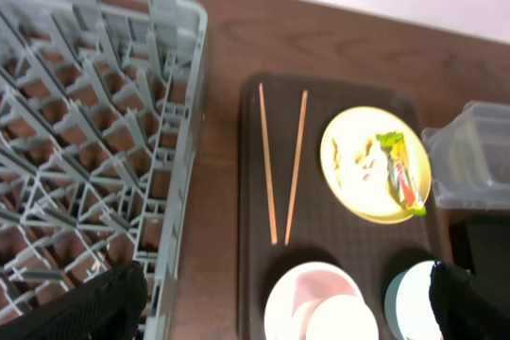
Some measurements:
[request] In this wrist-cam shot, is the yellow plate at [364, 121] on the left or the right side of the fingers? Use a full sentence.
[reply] Horizontally, the yellow plate at [364, 121] is offset from the gripper to the right.
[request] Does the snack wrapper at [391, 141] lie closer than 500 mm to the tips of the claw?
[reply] Yes
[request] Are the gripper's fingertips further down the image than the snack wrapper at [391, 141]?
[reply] Yes.
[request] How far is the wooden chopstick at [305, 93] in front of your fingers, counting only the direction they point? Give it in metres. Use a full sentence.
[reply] Along the gripper's pointing direction, the wooden chopstick at [305, 93] lies ahead of the fingertips by 0.425 m.
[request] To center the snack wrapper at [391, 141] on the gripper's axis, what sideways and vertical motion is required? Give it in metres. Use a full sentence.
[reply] To line the gripper up with the snack wrapper at [391, 141] in its own frame, it should move 0.165 m to the right and 0.097 m down.
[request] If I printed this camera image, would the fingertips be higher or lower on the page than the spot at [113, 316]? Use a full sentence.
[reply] In the camera image, the fingertips appear higher than the spot at [113, 316].
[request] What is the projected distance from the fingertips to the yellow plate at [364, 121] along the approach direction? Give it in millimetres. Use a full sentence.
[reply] The approach depth from the fingertips to the yellow plate at [364, 121] is about 411 mm.
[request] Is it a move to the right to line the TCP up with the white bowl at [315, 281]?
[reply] Yes
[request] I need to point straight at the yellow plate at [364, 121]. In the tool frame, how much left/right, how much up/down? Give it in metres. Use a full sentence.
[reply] To center the yellow plate at [364, 121] on the tool axis, the gripper moves 0.128 m to the right and 0.075 m down.
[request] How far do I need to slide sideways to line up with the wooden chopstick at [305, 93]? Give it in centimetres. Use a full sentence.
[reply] To line the gripper up with the wooden chopstick at [305, 93], it needs to move 3.2 cm to the right.
